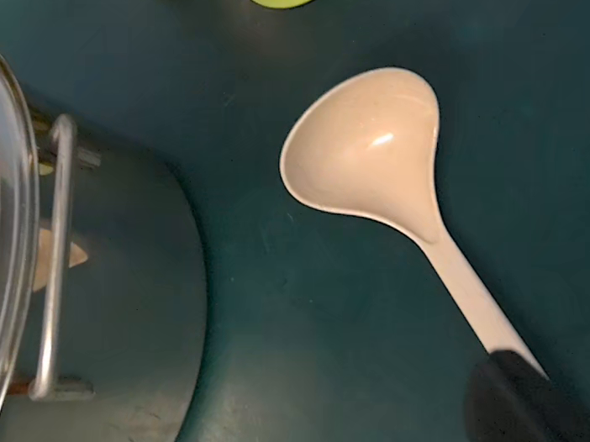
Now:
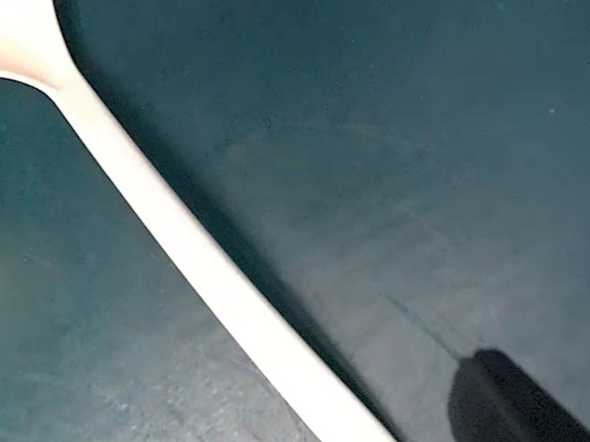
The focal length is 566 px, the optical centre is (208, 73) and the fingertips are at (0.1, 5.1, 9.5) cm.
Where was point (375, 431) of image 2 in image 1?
out of view
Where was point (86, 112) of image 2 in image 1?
[451, 264]
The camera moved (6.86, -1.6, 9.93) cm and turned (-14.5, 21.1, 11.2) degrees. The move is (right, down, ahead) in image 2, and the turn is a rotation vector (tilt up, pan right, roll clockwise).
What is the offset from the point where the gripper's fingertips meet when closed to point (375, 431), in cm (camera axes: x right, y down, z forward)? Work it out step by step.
Same point in image 1: out of view, so can't triangulate
Depth by eye ≈ 19.8 cm
Right of the camera ≈ 5.9 cm
Down from the camera ≈ 11.7 cm
Offset = (right, down, depth) − fingertips = (5.9, 11.7, 19.8) − (0.1, 5.1, 9.5) = (5.8, 6.6, 10.3) cm
Between the fingers? no
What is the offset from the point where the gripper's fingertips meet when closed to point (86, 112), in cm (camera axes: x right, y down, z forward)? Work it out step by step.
Same point in image 1: (451, 264)
Lens distortion: small
Corrected for the turn = (451, 264) rotated by (14.5, -21.1, -11.2) degrees = (239, 79)
Parallax in x = 239 − 86 = 153 px
Pixels from centre = 239 − 208 = 31 px
Depth = (focal length × move right − pixels from centre × move ahead) / parallax = (566 × 6.86 − 31 × 9.93) / 153 = (3882.76 − 307.83) / 153 = 3574.93 / 153 = 23.4 cm
Right of the camera = (x − centre x) × depth / focal length = (86 − 208) × 23.4 / 566 = -5.0 cm
Down from the camera = (y − centre y) × depth / focal length = (112 − 73) × 23.4 / 566 = 1.6 cm
Offset = (right, down, depth) − fingertips = (-5.0, 1.6, 23.4) − (0.1, 5.1, 9.5) = (-5.1, -3.5, 13.9) cm
Between the fingers? no
